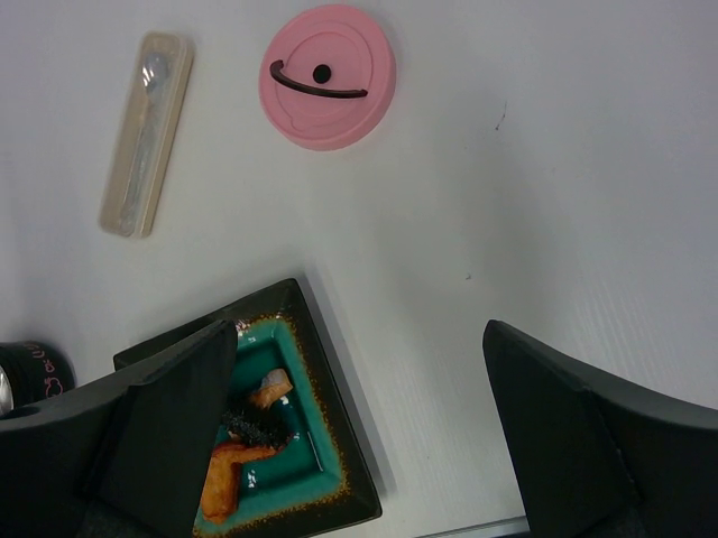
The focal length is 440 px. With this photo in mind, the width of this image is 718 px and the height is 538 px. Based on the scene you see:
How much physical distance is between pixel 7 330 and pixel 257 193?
0.345m

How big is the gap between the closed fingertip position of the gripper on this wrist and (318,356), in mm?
222

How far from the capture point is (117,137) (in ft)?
1.411

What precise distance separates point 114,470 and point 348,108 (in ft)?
1.112

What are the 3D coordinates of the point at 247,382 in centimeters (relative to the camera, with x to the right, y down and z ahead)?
(-10.3, 9.7, 38.9)

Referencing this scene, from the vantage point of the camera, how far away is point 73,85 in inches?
18.86

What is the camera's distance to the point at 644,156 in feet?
1.042

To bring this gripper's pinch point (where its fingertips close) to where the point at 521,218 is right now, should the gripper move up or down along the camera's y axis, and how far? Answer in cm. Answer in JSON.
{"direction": "up", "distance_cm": 6.3}

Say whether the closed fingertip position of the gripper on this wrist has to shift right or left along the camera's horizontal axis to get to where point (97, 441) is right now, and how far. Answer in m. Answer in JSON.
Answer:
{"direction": "left", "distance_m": 0.043}

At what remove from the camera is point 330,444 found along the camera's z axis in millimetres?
361

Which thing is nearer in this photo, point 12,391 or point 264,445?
point 264,445

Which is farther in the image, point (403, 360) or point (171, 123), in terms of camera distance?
point (171, 123)

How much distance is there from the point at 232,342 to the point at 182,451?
0.048m

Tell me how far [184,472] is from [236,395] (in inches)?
11.37

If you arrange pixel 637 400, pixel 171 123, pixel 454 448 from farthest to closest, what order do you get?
1. pixel 171 123
2. pixel 454 448
3. pixel 637 400

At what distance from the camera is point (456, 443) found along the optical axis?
34.7cm

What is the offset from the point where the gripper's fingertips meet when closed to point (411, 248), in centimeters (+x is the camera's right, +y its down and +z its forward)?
(4.1, -4.1, 21.5)

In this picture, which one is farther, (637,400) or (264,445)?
(264,445)

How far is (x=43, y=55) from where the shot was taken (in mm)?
494

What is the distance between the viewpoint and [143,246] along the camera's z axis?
0.443 m

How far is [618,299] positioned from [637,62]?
0.177 m

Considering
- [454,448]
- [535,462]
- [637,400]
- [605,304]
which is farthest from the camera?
[454,448]

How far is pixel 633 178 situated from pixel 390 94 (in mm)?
199

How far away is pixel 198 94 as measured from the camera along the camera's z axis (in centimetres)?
43.2

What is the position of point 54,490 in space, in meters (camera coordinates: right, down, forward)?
(-0.045, 0.031, 0.063)

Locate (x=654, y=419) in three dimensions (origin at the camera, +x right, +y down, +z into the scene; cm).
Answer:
(4.5, 2.2, 6.7)

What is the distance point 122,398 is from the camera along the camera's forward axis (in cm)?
8.3
